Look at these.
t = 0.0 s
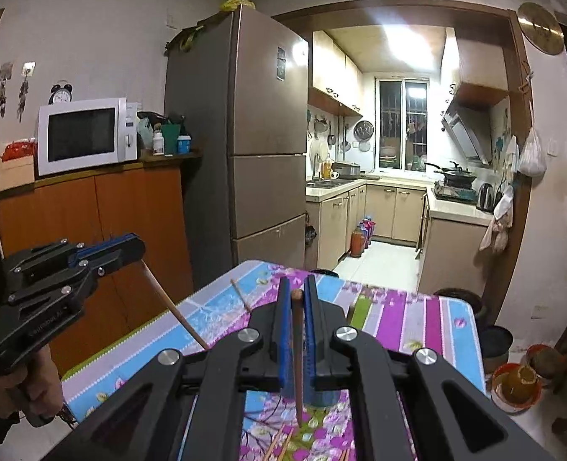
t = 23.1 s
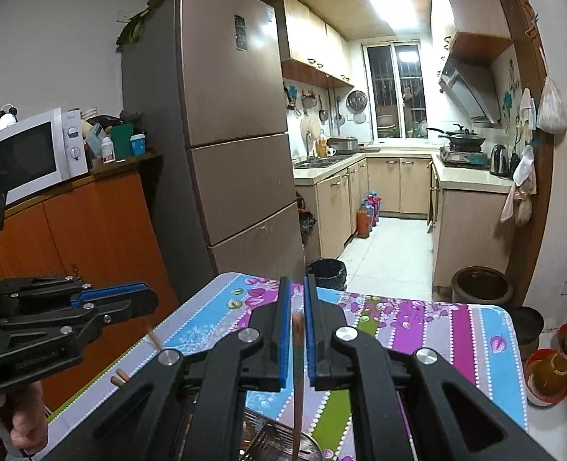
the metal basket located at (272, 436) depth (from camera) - 223 mm
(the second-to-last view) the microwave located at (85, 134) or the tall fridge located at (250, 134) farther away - the tall fridge
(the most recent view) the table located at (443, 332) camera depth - 400 mm
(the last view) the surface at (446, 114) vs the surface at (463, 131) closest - the surface at (463, 131)
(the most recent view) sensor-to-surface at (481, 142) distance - 1433 mm
